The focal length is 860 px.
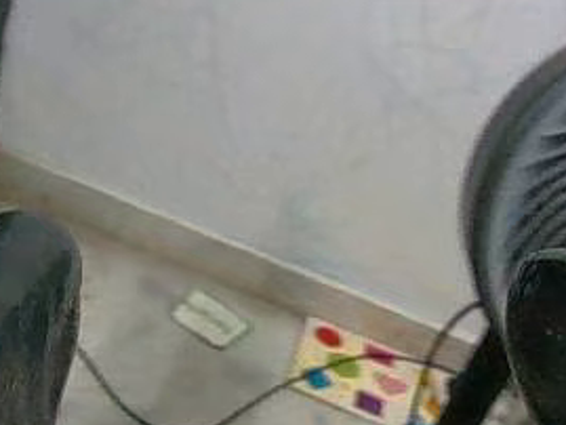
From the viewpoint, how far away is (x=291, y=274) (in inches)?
58.11

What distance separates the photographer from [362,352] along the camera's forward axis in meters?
1.463

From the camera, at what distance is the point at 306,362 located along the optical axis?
138.9 centimetres

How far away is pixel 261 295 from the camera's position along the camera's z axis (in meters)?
1.495

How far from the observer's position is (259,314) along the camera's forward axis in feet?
4.741

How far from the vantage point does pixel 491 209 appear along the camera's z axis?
53.8 centimetres

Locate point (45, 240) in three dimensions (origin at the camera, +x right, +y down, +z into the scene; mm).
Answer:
(-25, 3, 88)

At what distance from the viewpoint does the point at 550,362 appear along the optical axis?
0.096 m

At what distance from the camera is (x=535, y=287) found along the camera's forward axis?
10.1cm

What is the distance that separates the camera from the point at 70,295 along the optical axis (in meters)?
0.093

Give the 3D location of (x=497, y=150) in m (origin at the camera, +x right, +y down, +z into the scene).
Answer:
(0.133, -0.038, 0.539)
